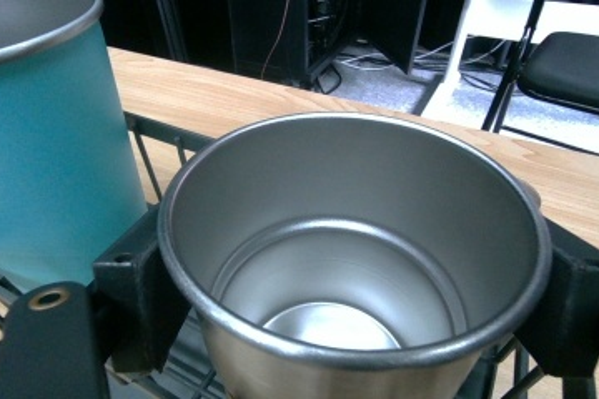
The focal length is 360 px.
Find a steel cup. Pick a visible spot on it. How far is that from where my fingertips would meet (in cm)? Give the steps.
Where the fingertips would meet: pixel (327, 227), depth ≈ 11.2 cm
Steel cup: pixel (353, 250), depth ≈ 13.0 cm
Forward = object depth − fingertip depth = 13.0 − 11.2 = 1.8 cm
Right of the fingertips ≈ 1.1 cm
Down from the fingertips ≈ 1.0 cm
Straight-line distance = √(forward² + right² + down²) = √(1.8² + 1.1² + 1.0²) = 2.3 cm
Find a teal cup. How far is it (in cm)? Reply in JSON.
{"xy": [25, 157], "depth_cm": 9.9}
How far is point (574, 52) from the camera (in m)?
0.856
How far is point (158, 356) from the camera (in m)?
0.073
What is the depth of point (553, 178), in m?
0.290
